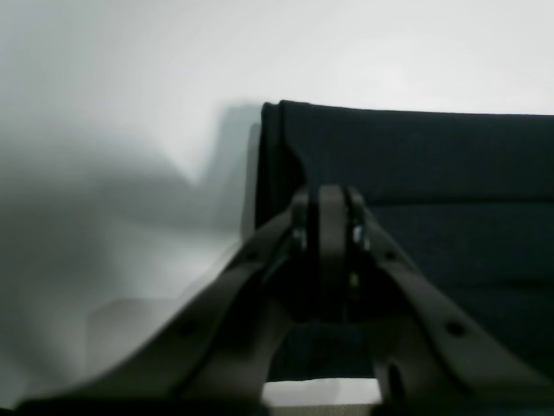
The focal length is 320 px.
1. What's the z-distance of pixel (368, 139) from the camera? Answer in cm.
18.5 centimeters
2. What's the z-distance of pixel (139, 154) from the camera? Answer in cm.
21.7 centimeters
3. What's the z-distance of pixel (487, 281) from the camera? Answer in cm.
17.9 centimeters
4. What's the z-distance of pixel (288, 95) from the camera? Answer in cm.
20.6 centimeters
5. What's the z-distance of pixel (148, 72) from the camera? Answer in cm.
21.6 centimeters
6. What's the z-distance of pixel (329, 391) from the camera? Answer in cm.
19.7 centimeters
